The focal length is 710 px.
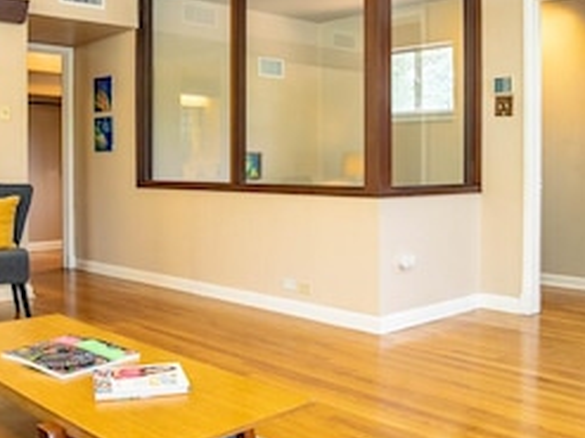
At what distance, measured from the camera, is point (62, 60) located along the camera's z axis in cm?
733

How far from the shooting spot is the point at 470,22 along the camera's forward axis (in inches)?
202

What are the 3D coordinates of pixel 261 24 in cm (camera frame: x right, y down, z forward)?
(-24, -154, 548)

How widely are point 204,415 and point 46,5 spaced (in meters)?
4.88

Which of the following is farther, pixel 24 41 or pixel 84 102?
pixel 84 102

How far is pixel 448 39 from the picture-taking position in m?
5.11

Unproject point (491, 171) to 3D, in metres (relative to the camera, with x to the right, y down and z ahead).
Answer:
(1.46, -0.36, 5.17)

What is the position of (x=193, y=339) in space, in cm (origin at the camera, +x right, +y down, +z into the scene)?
(-61, 73, 438)

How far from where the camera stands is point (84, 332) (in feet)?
9.44

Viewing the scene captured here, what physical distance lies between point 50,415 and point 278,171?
11.6ft

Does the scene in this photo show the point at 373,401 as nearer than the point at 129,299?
Yes

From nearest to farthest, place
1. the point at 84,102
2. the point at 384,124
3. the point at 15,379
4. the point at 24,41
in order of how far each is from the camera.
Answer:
the point at 15,379 → the point at 384,124 → the point at 24,41 → the point at 84,102

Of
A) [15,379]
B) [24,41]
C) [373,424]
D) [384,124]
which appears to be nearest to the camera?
[15,379]

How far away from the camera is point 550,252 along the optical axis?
20.7 ft

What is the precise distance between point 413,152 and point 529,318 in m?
1.41

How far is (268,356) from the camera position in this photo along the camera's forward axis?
4.01 metres

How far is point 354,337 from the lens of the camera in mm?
4462

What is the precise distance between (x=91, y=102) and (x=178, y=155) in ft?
5.13

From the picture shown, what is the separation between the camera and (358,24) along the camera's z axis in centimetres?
471

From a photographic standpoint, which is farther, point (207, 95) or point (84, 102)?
point (84, 102)

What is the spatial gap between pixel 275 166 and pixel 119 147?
6.96 feet

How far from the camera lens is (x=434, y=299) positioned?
4.95m

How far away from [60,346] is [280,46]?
350 centimetres
